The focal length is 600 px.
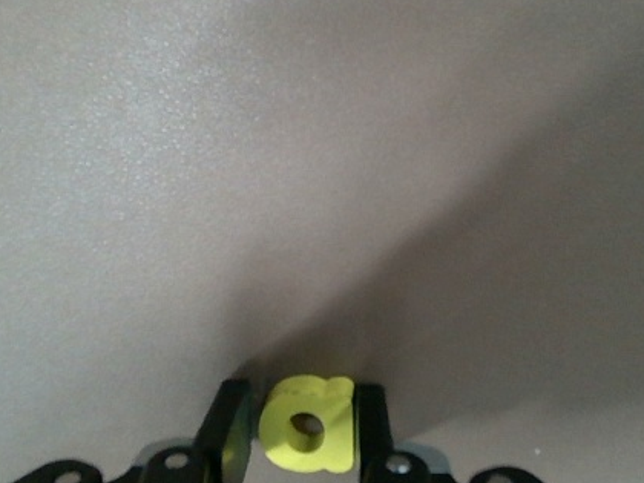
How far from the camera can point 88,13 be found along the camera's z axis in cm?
13.5

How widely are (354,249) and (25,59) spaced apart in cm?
9.1

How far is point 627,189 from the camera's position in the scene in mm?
136

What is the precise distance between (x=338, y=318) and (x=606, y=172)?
0.242ft

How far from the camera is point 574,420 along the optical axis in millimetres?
156

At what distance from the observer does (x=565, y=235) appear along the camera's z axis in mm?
141

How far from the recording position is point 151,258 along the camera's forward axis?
0.502 feet

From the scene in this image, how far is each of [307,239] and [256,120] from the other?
3.2 centimetres

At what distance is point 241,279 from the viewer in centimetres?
15.2

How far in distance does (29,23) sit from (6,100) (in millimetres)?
20

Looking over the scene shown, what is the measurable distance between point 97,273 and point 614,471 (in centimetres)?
14.7

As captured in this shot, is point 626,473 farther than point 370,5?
Yes

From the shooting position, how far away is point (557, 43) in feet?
0.417

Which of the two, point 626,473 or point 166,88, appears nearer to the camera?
point 166,88

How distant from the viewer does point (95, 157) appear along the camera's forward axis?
0.479 feet

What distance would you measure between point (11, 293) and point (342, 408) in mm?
92

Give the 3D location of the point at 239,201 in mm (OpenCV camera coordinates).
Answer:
(-20, -10, 146)

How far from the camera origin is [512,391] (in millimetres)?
156

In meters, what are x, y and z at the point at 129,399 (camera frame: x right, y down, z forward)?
(-0.053, 0.043, 0.167)

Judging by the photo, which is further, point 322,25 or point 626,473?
point 626,473

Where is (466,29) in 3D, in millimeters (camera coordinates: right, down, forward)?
(32, -47, 128)
